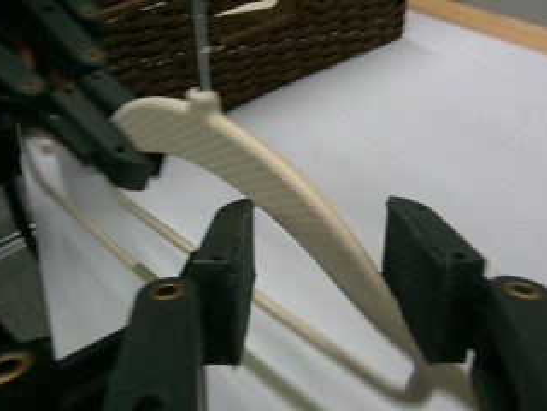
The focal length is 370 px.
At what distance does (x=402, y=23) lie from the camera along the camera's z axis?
0.422 m

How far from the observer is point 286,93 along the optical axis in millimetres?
391

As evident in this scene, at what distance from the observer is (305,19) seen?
1.184 ft

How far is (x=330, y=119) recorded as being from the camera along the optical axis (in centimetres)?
35.0

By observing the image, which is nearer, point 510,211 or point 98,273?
point 510,211

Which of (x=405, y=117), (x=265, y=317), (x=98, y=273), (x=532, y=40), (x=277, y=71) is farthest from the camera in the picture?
(x=532, y=40)

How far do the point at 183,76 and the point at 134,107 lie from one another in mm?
224

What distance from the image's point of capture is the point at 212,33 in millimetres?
324

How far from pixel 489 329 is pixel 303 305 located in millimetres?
165

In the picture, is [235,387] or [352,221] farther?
[352,221]

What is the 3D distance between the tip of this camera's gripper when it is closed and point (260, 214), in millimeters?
172

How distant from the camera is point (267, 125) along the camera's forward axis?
1.175 ft

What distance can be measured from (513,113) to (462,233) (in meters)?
0.147

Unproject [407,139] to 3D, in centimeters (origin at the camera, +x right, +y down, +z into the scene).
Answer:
(11.5, -5.6, 31.3)

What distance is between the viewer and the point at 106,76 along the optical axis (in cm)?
15.0

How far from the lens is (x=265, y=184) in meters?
0.106

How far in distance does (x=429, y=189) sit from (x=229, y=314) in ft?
0.774

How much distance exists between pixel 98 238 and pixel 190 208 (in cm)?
7.5

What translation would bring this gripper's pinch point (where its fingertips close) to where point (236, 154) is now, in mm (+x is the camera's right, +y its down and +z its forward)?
(-24, -22, 0)

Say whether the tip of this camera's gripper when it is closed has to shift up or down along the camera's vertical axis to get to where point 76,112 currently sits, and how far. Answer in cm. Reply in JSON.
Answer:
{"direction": "up", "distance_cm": 4.0}

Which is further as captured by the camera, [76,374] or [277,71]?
[277,71]

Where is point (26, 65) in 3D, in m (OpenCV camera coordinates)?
(-0.093, -0.053, 0.143)

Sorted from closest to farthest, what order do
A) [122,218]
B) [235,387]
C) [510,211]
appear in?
1. [235,387]
2. [510,211]
3. [122,218]

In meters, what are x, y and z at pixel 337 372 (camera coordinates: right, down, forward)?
(0.034, 0.089, 0.197)

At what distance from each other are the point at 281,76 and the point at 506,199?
0.242 m

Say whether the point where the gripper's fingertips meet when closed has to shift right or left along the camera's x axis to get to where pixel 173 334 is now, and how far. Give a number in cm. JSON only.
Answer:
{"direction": "left", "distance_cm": 2.9}

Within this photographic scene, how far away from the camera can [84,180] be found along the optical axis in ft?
1.148
